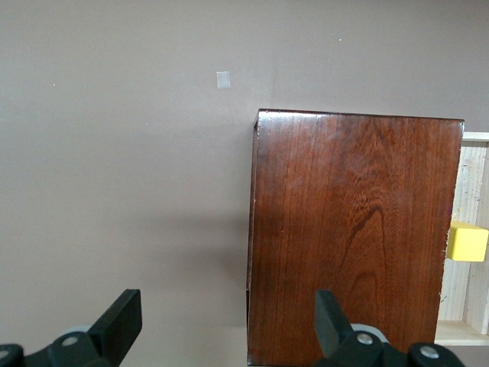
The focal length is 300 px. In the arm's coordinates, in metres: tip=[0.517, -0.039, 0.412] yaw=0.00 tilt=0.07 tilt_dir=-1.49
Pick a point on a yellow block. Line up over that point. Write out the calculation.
Yellow block: at (467, 238)
Spot straight below the gripper: (240, 184)
Gap right in the picture ≈ 0.331 m
Gap up in the picture ≈ -0.060 m
Picture right, in the arm's axes = (cos(yaw), sin(yaw)) = (cos(0.00), sin(0.00)) = (1.000, 0.000)
Picture up, in the arm's axes = (-sin(yaw), cos(yaw)) = (0.000, 1.000)
Move = gap right × picture right + gap up × picture up = 0.331 × (1.000, 0.000) + (-0.060) × (0.000, 1.000) = (0.331, -0.060) m
Target = tip + move = (0.517, -0.039) + (0.331, -0.060) = (0.848, -0.099) m
Distance to move = √(0.331² + (-0.060)²) = 0.336 m
Already lined up (within 0.02 m)? 0.336 ≥ 0.02, so no
